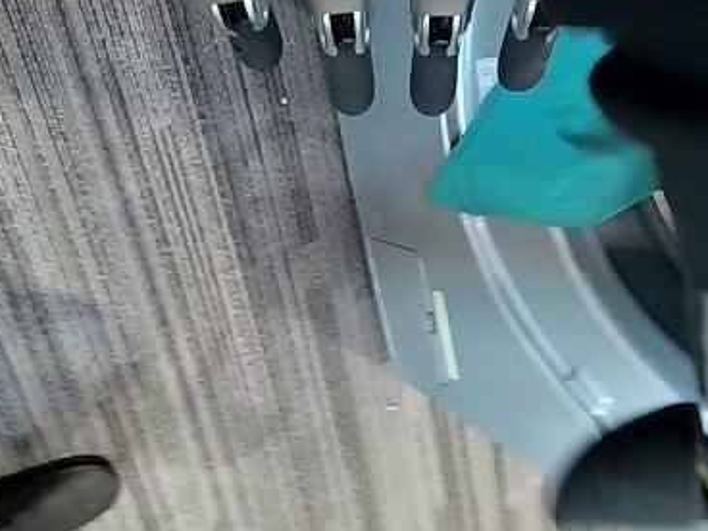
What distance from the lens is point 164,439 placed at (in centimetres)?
56.8

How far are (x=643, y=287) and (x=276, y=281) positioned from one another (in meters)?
0.334

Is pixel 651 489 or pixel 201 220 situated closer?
pixel 651 489

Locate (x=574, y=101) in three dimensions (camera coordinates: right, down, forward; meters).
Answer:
(0.127, -0.095, 0.334)

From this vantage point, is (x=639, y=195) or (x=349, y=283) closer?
(x=639, y=195)

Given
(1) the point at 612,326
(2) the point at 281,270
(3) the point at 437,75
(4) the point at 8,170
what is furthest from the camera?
(2) the point at 281,270

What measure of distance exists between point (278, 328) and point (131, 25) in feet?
0.951

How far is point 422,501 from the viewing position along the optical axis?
2.404ft

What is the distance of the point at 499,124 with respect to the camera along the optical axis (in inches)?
14.33

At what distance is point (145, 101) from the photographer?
0.489 metres

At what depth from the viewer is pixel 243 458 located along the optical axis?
0.607 metres

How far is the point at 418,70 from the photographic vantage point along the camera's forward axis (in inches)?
6.42

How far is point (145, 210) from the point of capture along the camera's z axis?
510 millimetres

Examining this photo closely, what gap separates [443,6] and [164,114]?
16.01 inches

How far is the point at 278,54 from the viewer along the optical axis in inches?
6.56

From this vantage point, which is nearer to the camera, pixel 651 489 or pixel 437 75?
pixel 651 489

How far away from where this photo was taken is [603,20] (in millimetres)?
58

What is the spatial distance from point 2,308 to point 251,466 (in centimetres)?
26.6

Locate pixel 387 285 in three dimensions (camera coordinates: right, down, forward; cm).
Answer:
(3.2, 1.8, 55.6)

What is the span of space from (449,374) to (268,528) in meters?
0.271

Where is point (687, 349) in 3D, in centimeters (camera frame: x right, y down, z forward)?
(19.0, 4.8, 33.4)

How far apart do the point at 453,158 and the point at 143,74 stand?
0.259 meters

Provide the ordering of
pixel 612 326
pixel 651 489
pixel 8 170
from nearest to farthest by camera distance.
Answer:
pixel 651 489, pixel 612 326, pixel 8 170
